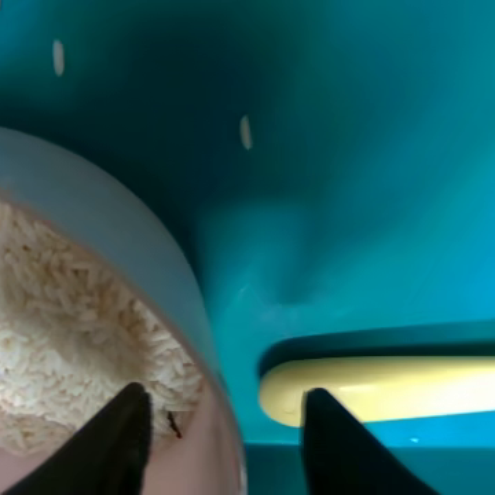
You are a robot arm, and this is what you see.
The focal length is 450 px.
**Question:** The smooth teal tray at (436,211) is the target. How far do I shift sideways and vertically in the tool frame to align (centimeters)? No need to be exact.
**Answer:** Move 5 centimeters to the right and 4 centimeters up.

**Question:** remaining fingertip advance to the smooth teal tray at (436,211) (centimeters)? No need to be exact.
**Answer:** The smooth teal tray at (436,211): 2 centimeters.

